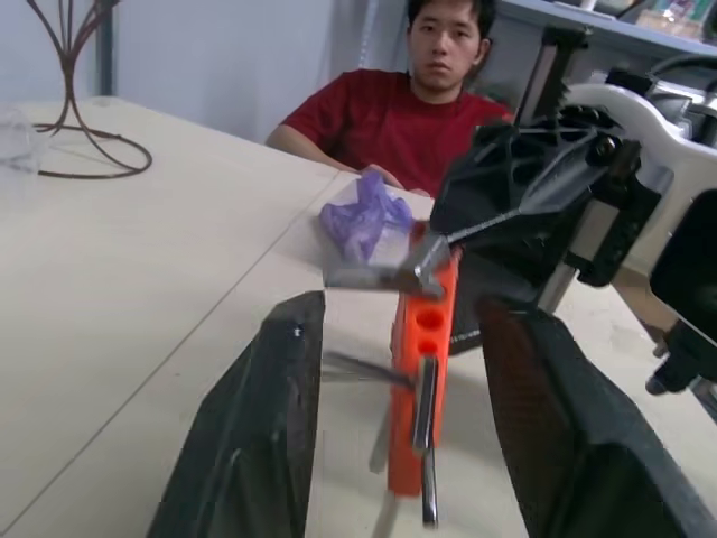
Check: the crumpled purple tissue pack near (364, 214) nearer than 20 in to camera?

yes

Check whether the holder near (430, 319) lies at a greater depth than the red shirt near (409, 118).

no

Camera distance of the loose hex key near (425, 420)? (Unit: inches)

3.7

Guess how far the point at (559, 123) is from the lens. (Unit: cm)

13.3

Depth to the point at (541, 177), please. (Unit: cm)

11.4

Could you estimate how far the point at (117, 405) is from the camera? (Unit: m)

0.215

